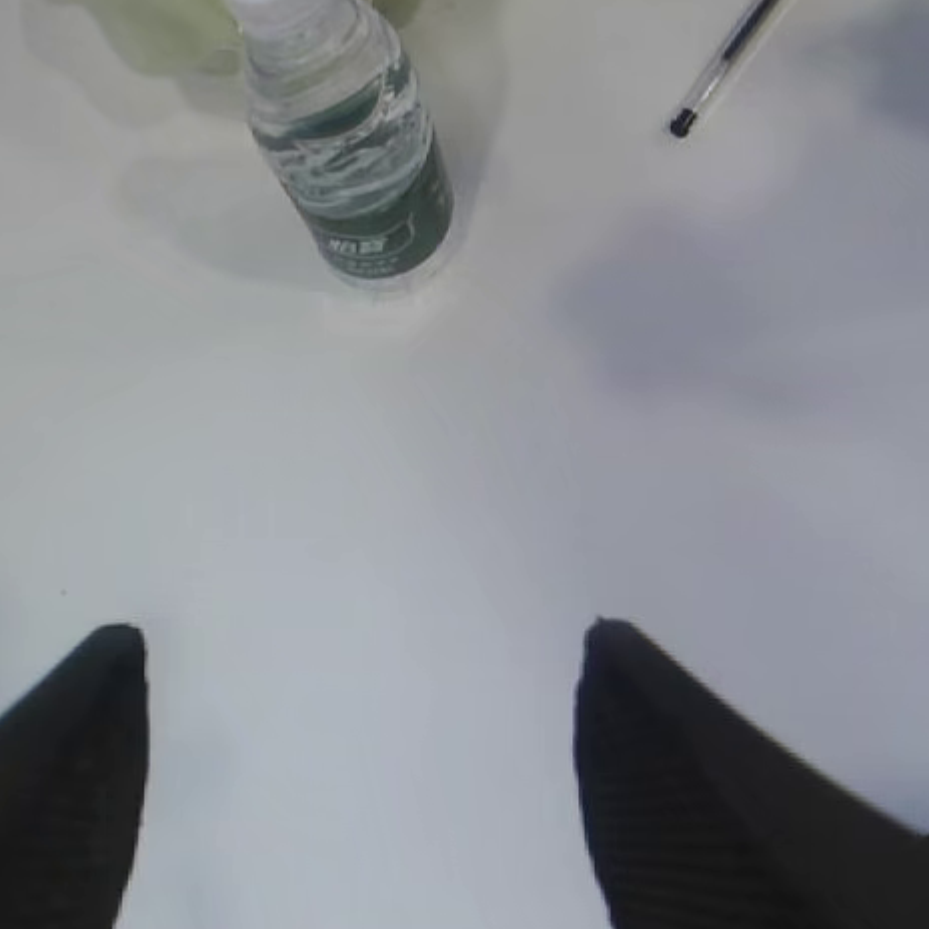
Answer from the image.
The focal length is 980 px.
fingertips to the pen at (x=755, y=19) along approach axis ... 35.3 centimetres
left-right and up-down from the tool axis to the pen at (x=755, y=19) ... 16.9 centimetres right, then 8.7 centimetres up
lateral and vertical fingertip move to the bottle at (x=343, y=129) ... 0.3 centimetres left, then 5.2 centimetres up
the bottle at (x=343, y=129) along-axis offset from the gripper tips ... 22.2 centimetres
